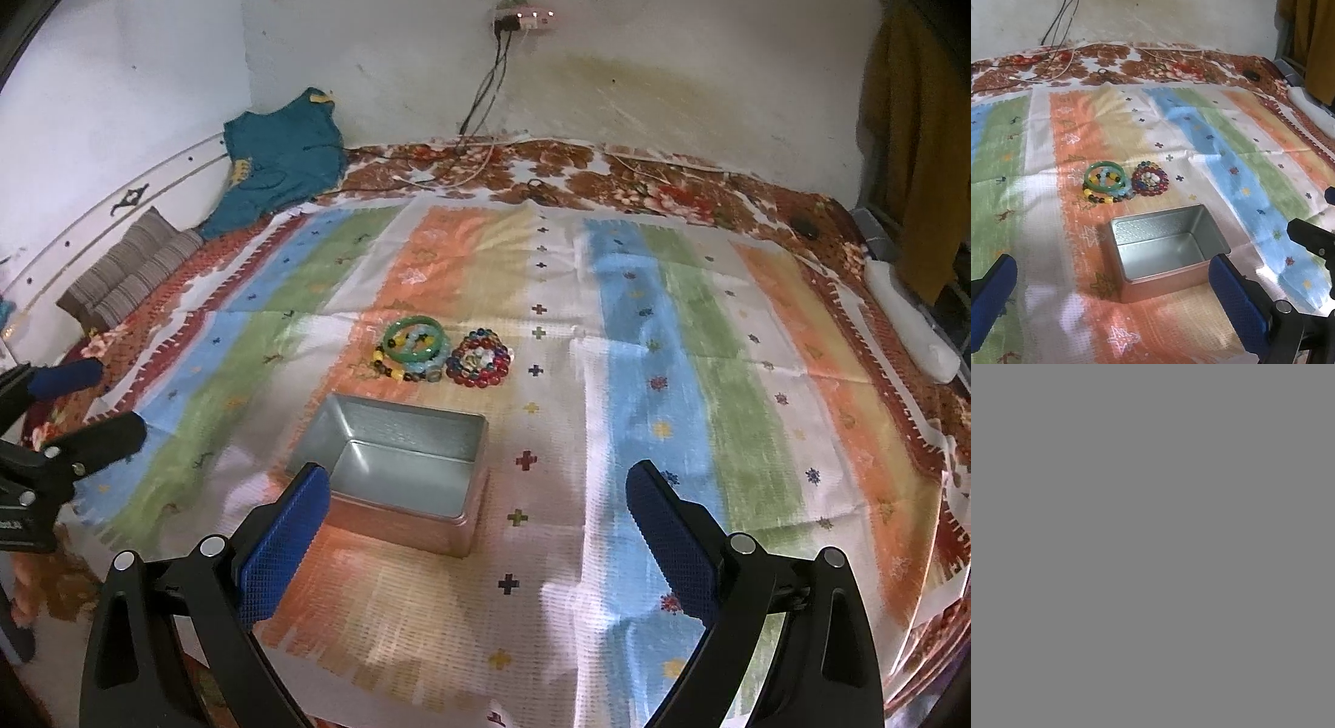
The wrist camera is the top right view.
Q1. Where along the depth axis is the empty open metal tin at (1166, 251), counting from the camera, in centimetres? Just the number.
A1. 33.8

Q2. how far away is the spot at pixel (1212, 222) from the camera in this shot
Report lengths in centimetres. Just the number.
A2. 31.7

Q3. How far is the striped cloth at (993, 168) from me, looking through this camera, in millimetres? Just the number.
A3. 395

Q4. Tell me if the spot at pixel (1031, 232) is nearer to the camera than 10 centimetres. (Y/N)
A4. N.

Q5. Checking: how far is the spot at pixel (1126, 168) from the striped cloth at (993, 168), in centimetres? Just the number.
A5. 27.3

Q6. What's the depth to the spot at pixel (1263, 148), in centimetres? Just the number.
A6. 62.6

